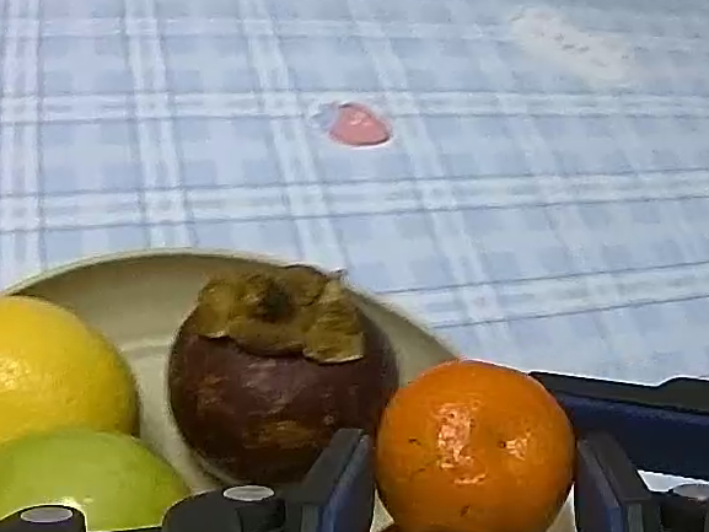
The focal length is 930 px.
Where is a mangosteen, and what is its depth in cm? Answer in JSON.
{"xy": [279, 390], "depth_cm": 19.1}
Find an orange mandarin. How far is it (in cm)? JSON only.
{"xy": [476, 451], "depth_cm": 14.5}
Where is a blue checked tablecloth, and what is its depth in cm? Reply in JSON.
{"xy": [365, 144], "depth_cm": 32.9}
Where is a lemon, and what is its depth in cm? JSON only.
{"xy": [9, 377], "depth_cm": 17.0}
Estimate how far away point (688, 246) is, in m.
0.350
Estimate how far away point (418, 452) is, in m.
0.147
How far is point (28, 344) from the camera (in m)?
0.175
